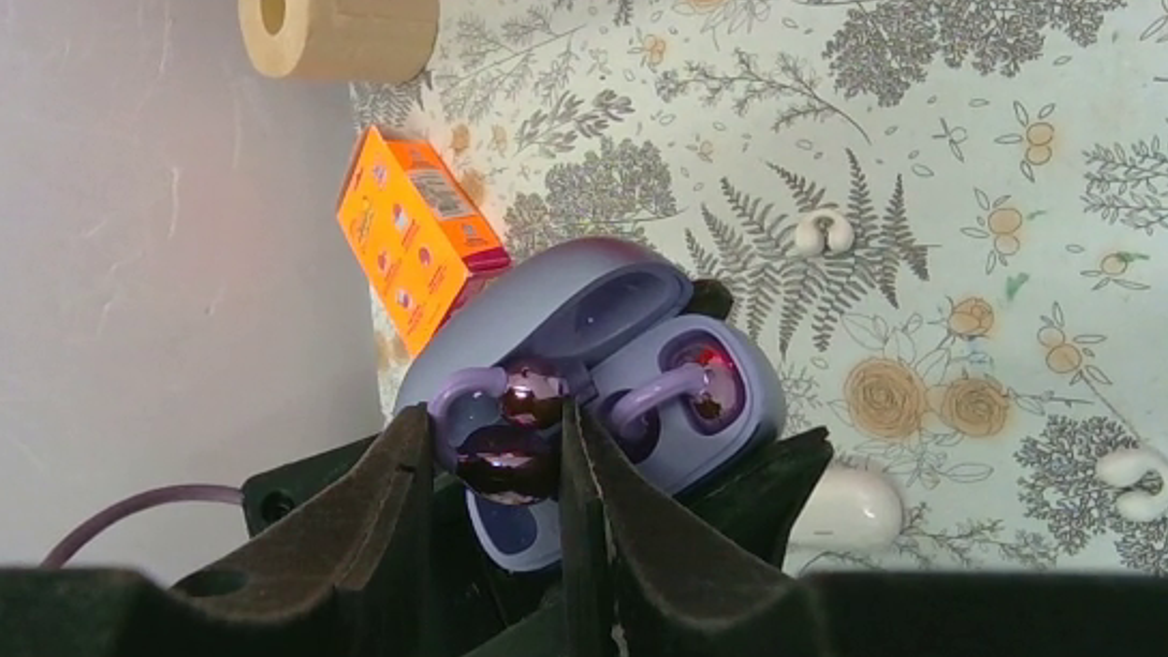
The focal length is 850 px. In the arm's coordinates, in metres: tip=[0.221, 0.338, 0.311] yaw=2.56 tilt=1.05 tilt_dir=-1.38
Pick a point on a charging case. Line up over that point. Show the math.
Charging case: pixel (589, 310)
Going straight down, the gripper lands at: (1083, 274)
Gap right in the picture ≈ 0.007 m, ignoring height (the point only appears left of the landing spot because of the viewpoint)
Gap up in the picture ≈ 0.020 m, ignoring height (the point only appears below the landing spot because of the viewpoint)
Picture right, in the arm's axes = (cos(yaw), sin(yaw)) = (cos(2.56), sin(2.56)) = (-0.836, 0.549)
Picture up, in the arm's axes = (-sin(yaw), cos(yaw)) = (-0.549, -0.836)
Move = gap right · picture right + gap up · picture up = 0.007 · (-0.836, 0.549) + 0.020 · (-0.549, -0.836) = (-0.017, -0.013) m
Goal = tip + move = (0.221, 0.338) + (-0.017, -0.013) = (0.204, 0.325) m
Length of the move = √((-0.017)² + (-0.013)²) = 0.021 m
Lined up already (within 0.02 m)? 0.021 ≥ 0.02, so no
